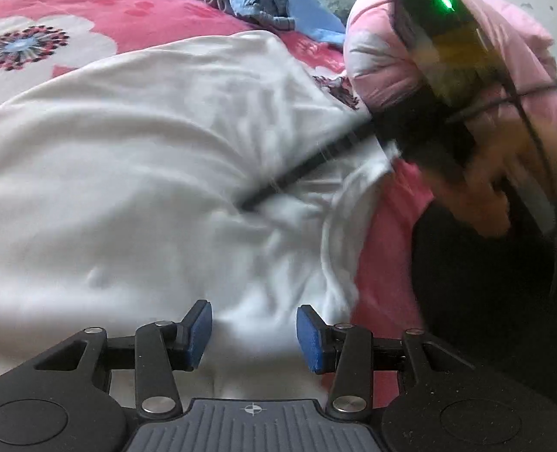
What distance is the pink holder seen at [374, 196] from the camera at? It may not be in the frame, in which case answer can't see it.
can't see it
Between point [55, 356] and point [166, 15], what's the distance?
The distance is about 555mm.
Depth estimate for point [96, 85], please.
I'd say 212mm.
